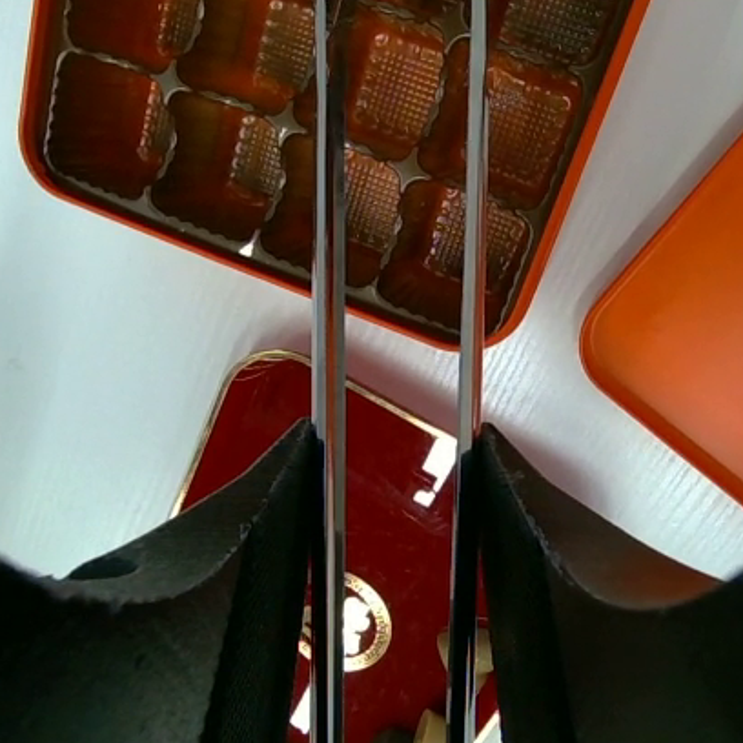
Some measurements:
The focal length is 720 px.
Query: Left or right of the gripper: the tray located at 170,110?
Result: Left, that's it.
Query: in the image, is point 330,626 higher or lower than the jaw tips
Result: In the image, point 330,626 appears lower than the jaw tips.
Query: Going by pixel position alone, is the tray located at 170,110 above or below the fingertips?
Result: The tray located at 170,110 appears above the fingertips in the camera image.
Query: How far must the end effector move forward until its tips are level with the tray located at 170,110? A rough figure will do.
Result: I'd say 13 centimetres.
